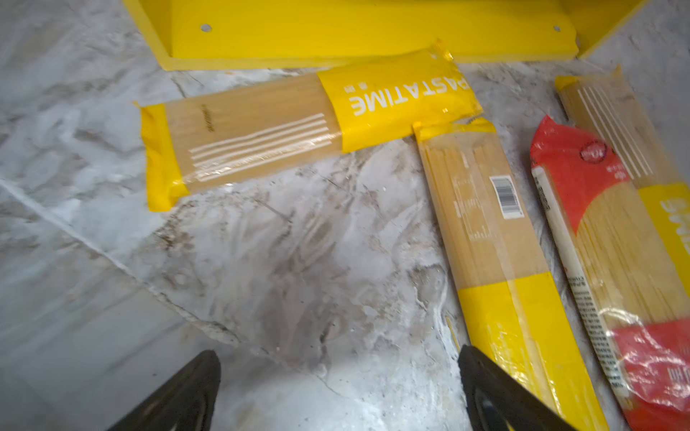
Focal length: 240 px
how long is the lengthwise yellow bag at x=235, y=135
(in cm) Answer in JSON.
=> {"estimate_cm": 29.1}
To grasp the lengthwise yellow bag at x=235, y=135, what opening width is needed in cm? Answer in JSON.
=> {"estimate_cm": 7.5}
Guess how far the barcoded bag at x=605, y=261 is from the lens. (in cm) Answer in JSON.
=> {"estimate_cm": 21.0}
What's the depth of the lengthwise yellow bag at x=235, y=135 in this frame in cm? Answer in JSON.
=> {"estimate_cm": 19.2}
